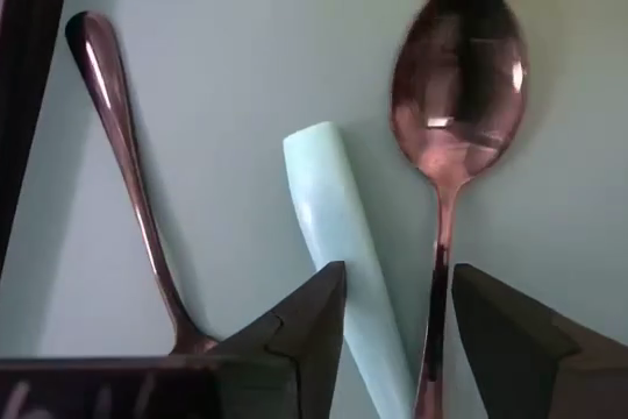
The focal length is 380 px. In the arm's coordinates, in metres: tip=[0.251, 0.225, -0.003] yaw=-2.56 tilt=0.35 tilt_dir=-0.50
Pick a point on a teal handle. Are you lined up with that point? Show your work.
Teal handle: pixel (339, 221)
Where the gripper would land: (403, 270)
Error right in the image ≈ -0.018 m
Error up in the image ≈ 0.017 m
Image right, in the arm's axes = (cos(yaw), sin(yaw)) = (cos(-2.56), sin(-2.56)) = (-0.836, -0.549)
Image up, in the arm's axes = (-sin(yaw), cos(yaw)) = (0.549, -0.836)
Move = error right × image right + error up × image up = -0.018 × (-0.836, -0.549) + 0.017 × (0.549, -0.836) = (0.024, -0.004) m
New position = tip + move = (0.251, 0.225) + (0.024, -0.004) = (0.275, 0.221) m
Length of the move = √(0.024² + (-0.004)²) = 0.024 m
Lined up (within 0.02 m)? 0.024 ≥ 0.02, so no
